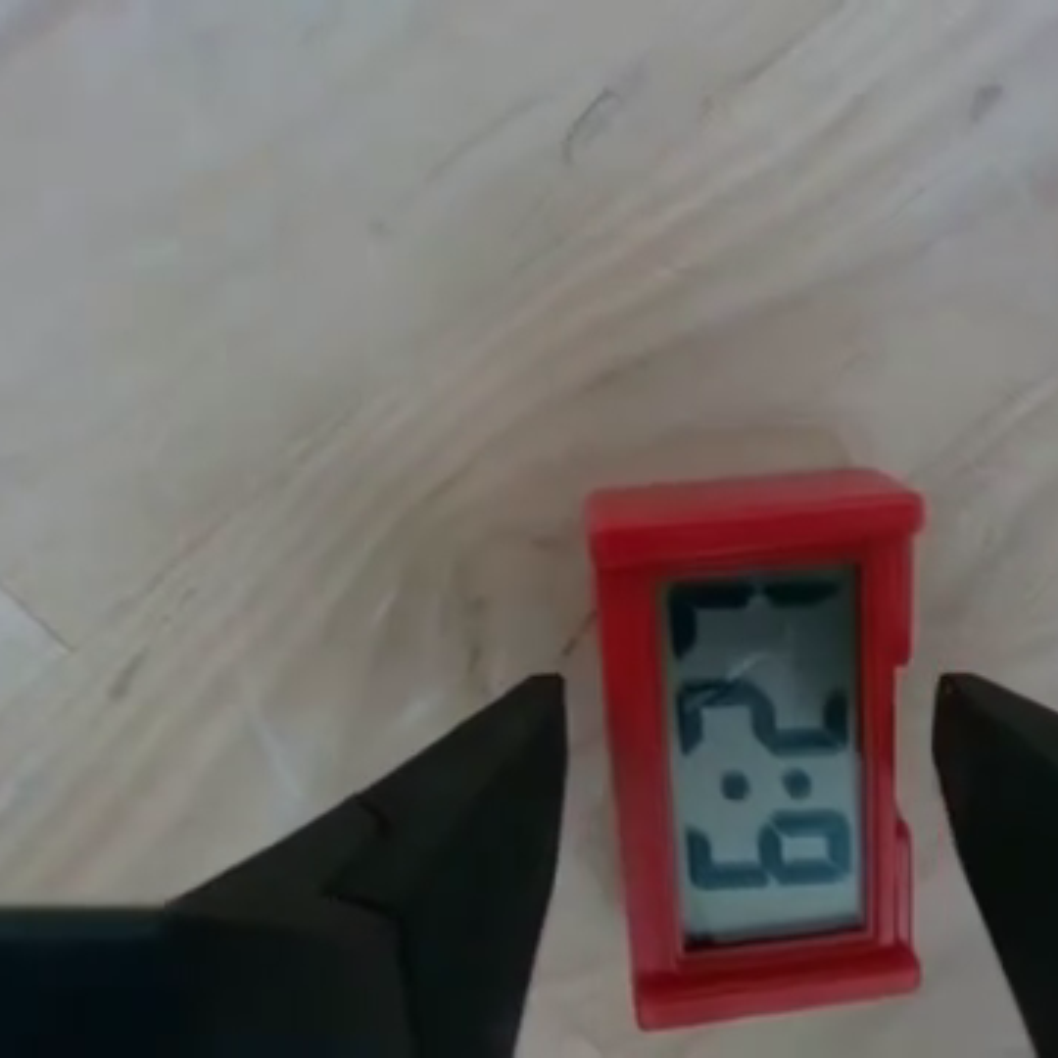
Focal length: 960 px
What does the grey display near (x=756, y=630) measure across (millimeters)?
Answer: 20 millimeters
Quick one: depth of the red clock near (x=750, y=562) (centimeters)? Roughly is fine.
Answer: 9 centimeters
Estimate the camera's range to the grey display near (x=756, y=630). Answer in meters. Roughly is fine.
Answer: 0.10 meters
